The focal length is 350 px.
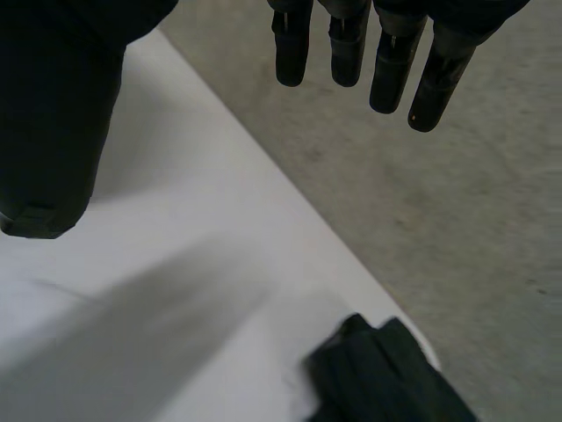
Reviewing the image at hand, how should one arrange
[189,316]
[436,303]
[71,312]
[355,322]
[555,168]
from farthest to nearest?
[436,303] > [555,168] > [355,322] > [189,316] > [71,312]

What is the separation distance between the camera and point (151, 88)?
529 millimetres

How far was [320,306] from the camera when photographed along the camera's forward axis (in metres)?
0.459

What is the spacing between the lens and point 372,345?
0.323 metres

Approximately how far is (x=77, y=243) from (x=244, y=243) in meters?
0.200

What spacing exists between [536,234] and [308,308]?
41.1 cm

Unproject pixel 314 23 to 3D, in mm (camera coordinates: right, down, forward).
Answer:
(67, -335, 624)

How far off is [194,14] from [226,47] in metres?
0.103

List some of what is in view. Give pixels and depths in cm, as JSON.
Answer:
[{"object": "dark garment", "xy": [386, 374], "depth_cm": 30.4}]

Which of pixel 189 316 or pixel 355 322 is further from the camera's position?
pixel 355 322

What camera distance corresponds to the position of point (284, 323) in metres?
0.382

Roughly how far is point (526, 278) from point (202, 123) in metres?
0.603

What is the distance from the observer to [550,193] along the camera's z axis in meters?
0.541

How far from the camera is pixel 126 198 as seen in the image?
337 mm

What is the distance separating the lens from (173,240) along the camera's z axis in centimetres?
34.4

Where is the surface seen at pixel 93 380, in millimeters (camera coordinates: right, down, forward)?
(-115, 108, 214)

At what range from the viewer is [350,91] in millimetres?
624
